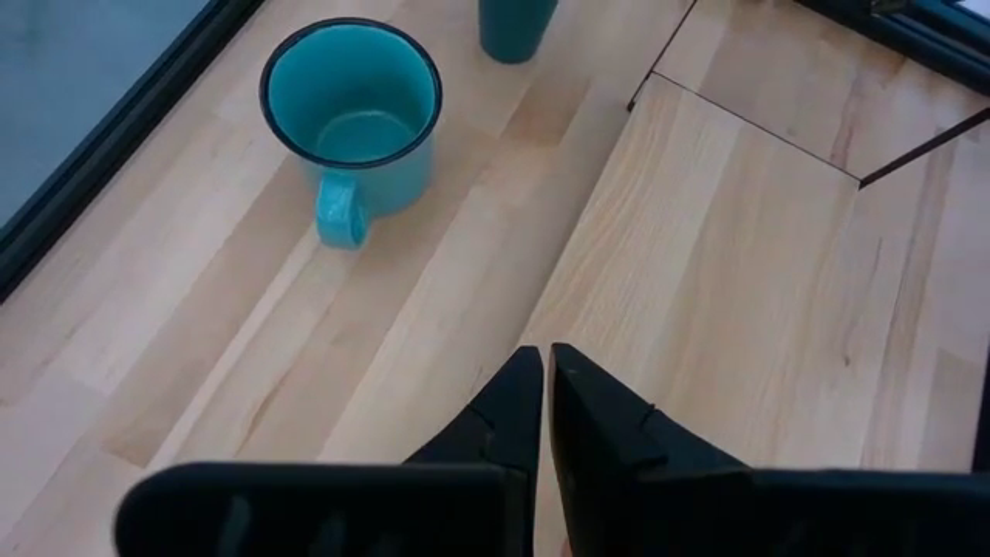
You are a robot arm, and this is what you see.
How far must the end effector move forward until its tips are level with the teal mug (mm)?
315 mm
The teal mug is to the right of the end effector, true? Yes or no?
No
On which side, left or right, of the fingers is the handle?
Left
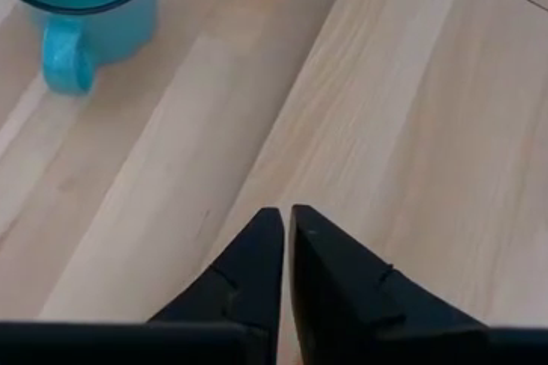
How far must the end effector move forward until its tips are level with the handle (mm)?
220 mm
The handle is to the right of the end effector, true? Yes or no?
No
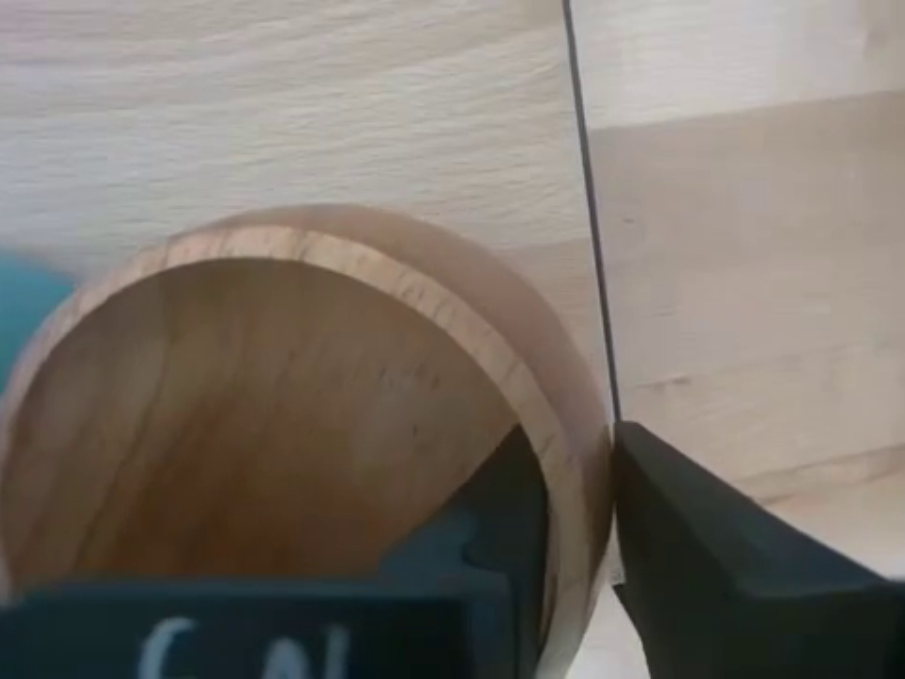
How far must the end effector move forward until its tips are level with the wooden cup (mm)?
28 mm
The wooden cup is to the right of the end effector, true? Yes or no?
No
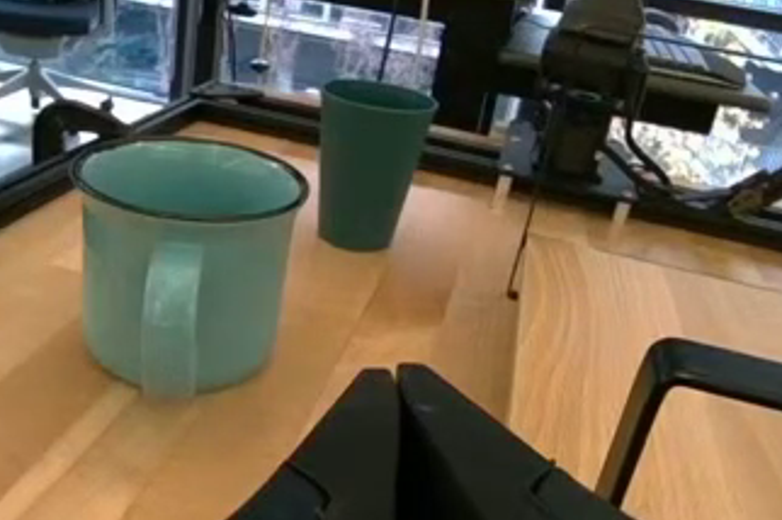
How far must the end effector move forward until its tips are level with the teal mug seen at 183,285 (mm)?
208 mm
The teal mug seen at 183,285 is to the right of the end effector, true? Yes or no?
No
